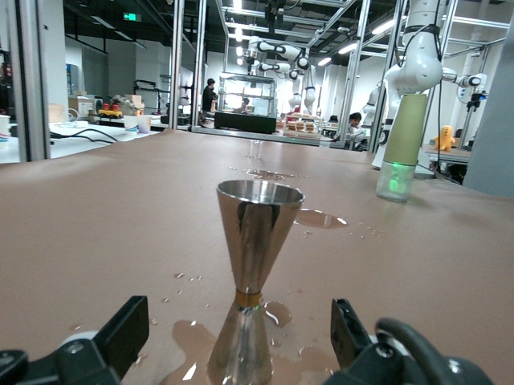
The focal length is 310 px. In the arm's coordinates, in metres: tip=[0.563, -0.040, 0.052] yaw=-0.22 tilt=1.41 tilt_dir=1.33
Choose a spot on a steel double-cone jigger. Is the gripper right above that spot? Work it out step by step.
Steel double-cone jigger: pixel (259, 208)
Where the gripper would land: (239, 313)
Offset right in the image ≈ 0.005 m
Offset up in the image ≈ -0.005 m (as if seen from straight overhead; perspective puts the point's pixel above the landing spot)
Image right, in the arm's axes = (cos(yaw), sin(yaw)) = (cos(-0.22), sin(-0.22)) = (0.976, -0.218)
Image up, in the arm's axes = (-sin(yaw), cos(yaw)) = (0.218, 0.976)
Move = offset right · image right + offset up · image up = 0.005 · (0.976, -0.218) + (-0.005) · (0.218, 0.976) = (0.004, -0.006) m
New position = tip + move = (0.563, -0.040) + (0.004, -0.006) = (0.567, -0.046) m
Distance to move = √(0.004² + (-0.006)²) = 0.007 m
Lined up (within 0.02 m)? 0.007 < 0.02, so yes
